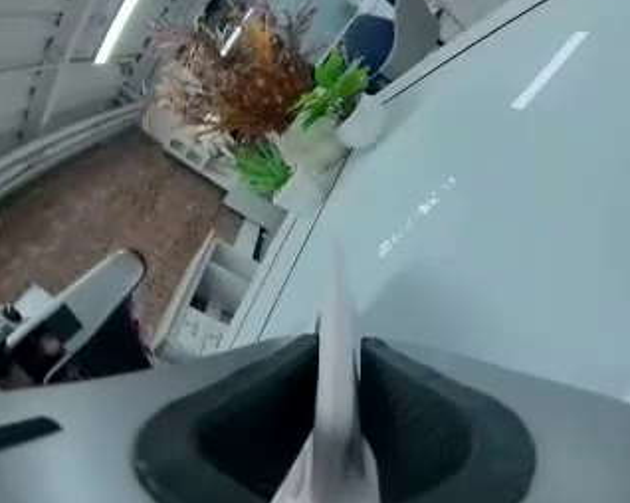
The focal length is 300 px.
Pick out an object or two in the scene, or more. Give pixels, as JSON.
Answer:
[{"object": "calculator", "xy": [335, 385]}]

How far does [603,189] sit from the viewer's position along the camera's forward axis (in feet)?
0.27

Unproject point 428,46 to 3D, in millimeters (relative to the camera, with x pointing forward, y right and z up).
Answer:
(1039, 485, 875)

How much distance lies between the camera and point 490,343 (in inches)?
3.96

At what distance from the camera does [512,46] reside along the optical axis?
0.16 meters

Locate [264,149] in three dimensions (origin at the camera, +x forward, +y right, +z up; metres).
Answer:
(0.357, -0.065, 0.125)

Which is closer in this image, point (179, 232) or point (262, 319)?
point (262, 319)

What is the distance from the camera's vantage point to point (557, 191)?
0.10 meters

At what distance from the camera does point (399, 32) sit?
3.146 ft

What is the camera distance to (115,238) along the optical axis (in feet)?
8.49

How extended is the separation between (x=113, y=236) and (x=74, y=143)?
45.20 inches

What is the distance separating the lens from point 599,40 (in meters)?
0.10

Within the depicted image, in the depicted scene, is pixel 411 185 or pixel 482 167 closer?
pixel 482 167

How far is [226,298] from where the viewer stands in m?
2.55

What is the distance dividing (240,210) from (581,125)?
4.27m

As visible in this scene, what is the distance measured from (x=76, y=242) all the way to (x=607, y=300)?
3.07m

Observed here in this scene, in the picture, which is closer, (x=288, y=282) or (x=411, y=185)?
(x=411, y=185)

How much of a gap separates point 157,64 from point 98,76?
93.5 cm
